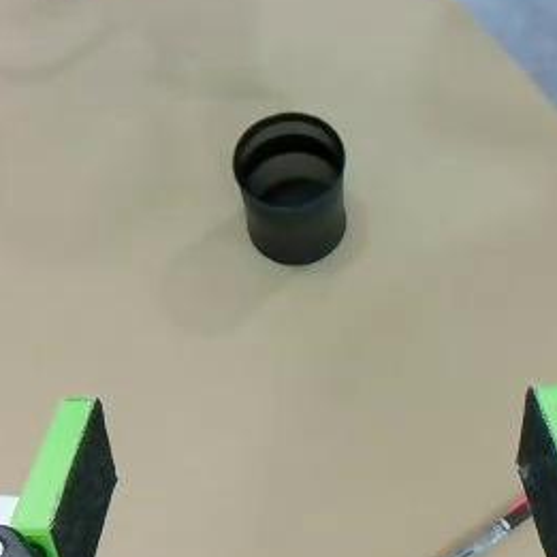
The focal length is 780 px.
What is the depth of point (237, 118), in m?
0.697
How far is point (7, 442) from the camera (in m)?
0.562
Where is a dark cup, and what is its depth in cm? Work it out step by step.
Location: (291, 156)
Edge pixels: (289, 114), (289, 263)
Apparent span = 263 - 114 = 149 px
True span ≈ 11.8 cm
Distance from the camera = focal length * true span / apparent span = 780 * 11.8 / 149 = 61.8 cm
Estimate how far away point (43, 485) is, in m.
0.109
